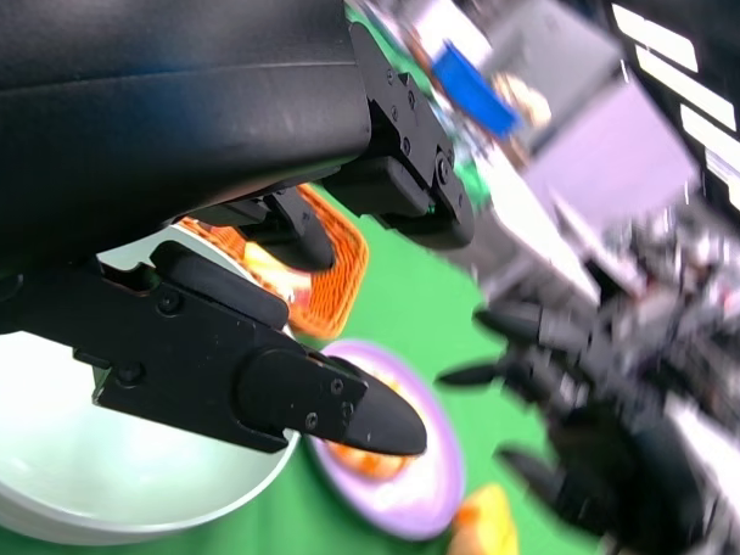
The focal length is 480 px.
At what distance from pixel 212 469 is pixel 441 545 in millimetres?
255

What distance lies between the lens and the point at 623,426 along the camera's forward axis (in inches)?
10.48

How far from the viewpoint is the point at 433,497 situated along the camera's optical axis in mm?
466

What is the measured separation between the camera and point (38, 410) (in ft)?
0.926

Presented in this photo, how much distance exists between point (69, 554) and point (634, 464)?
0.315 m

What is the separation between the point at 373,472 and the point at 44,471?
0.255 meters

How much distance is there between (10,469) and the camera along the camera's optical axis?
249mm

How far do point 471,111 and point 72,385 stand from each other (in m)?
1.169

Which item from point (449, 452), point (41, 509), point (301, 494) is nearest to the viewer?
point (41, 509)

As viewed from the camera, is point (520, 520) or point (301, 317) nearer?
point (301, 317)

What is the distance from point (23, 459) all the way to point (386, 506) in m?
0.275

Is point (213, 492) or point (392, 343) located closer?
point (213, 492)

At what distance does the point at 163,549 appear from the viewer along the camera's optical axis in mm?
288

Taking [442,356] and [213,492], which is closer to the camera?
[213,492]

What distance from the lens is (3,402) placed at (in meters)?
0.271

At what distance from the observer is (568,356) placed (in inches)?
11.03

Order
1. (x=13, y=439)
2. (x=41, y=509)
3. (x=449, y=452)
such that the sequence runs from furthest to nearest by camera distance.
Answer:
(x=449, y=452)
(x=13, y=439)
(x=41, y=509)

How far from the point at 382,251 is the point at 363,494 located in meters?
0.419

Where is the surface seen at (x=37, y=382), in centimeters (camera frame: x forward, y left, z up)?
(29.2, 20.3, -6.4)

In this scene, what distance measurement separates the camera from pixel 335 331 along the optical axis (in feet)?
1.338

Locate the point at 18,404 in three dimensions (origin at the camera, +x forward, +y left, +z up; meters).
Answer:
(0.276, 0.202, -0.073)

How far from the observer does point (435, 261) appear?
88.6cm

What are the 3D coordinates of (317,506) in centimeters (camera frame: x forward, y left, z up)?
(37.7, 4.2, -18.2)
